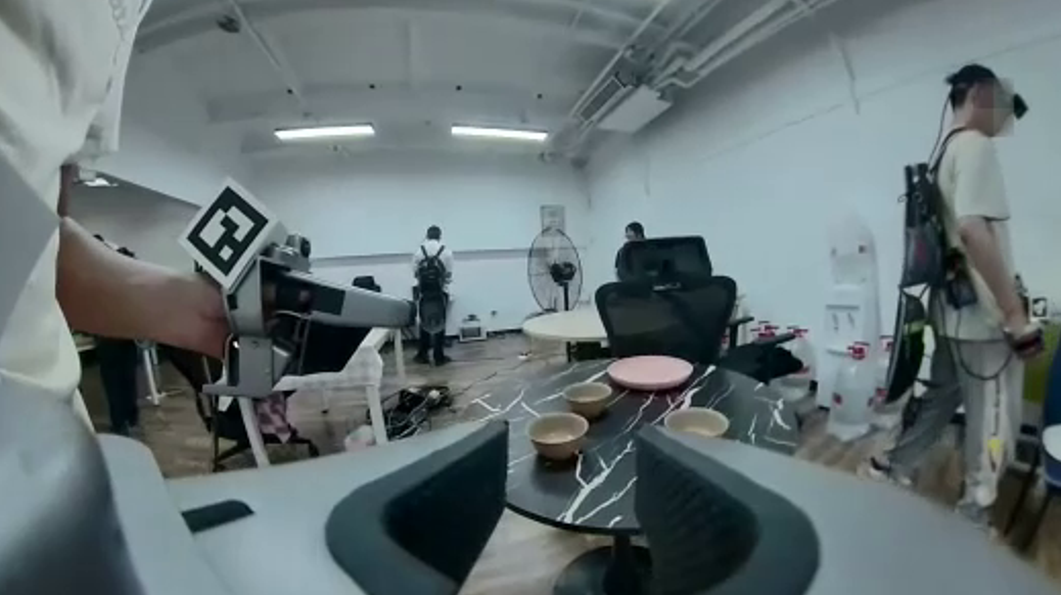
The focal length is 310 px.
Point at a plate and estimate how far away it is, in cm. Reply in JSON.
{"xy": [649, 373], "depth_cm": 90.6}
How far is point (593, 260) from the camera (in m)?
5.389
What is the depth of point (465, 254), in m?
4.866
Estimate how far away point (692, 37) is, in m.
2.377
